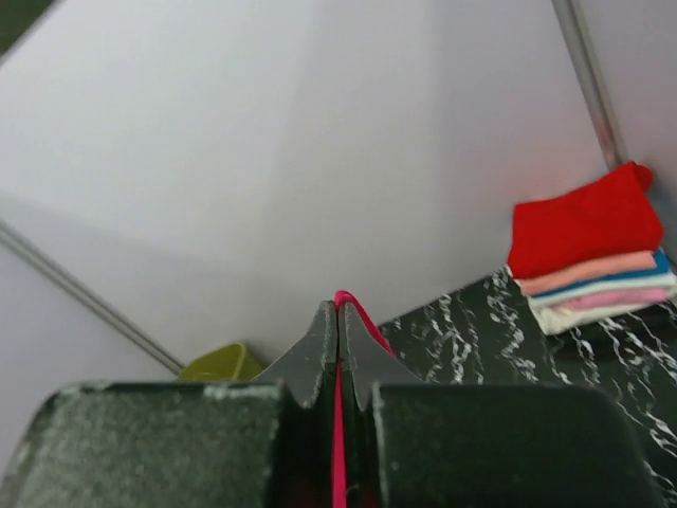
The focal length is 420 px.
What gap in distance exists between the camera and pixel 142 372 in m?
1.101

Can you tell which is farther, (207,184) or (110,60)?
(207,184)

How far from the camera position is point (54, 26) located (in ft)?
2.304

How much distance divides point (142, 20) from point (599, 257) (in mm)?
865

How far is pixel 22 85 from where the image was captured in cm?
76.1

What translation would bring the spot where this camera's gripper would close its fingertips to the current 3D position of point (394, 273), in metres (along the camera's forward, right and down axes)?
(0.846, 0.124, 0.017)

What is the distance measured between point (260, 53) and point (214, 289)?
0.568m

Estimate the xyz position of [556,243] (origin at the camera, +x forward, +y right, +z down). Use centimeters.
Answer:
(71.3, 37.1, -2.5)

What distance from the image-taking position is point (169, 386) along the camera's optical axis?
0.035 meters

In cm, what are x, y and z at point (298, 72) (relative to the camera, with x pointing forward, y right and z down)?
(73.4, -7.8, -33.1)

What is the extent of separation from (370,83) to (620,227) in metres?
0.485

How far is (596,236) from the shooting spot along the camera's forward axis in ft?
2.225

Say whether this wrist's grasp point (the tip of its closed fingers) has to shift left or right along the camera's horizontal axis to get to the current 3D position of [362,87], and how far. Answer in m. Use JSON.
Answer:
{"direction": "right", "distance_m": 0.037}

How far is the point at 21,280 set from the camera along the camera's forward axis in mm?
939

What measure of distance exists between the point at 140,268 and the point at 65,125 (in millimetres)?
352

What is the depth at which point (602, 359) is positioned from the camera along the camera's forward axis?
684mm

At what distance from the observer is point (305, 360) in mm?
92

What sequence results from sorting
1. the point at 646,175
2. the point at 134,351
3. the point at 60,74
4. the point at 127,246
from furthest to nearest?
the point at 134,351 → the point at 127,246 → the point at 60,74 → the point at 646,175

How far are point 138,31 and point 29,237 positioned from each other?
0.574 metres

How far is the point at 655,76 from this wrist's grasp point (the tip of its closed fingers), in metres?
0.646

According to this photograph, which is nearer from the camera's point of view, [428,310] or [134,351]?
[428,310]

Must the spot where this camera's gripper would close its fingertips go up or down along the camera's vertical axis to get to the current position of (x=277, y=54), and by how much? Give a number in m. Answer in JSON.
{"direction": "up", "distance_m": 0.375}

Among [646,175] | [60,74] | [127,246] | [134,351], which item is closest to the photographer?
[646,175]

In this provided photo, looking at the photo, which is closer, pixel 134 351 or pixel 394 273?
pixel 394 273

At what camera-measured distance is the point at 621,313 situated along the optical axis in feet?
2.364

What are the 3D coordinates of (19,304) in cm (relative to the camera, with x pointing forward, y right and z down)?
(91.4, -72.1, 10.2)

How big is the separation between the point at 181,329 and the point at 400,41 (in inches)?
34.88
